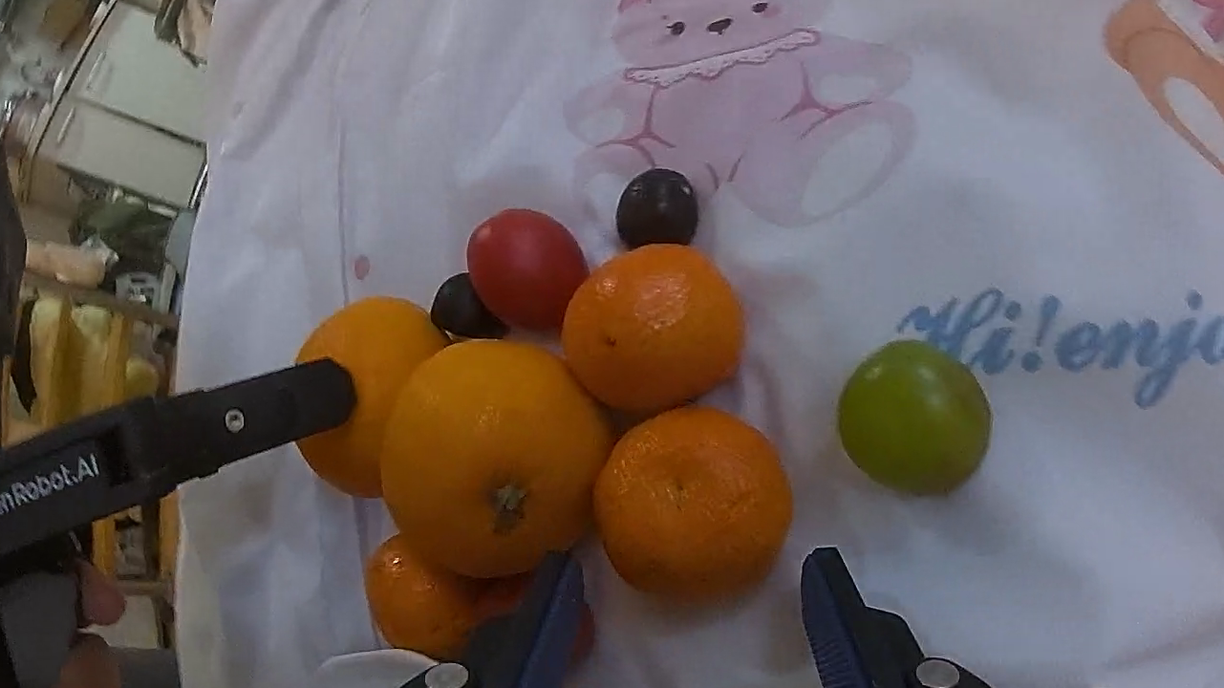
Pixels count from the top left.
Question: To move the small orange near (654, 321) onto the spot of the green fruit near (914, 416) by the shortest path, which way does it go in the image, left or right?
Answer: right

Question: If this camera image were flipped horizontally once, which side of the green fruit near (914, 416) would the small orange near (654, 321) be on: right or left?
Answer: right

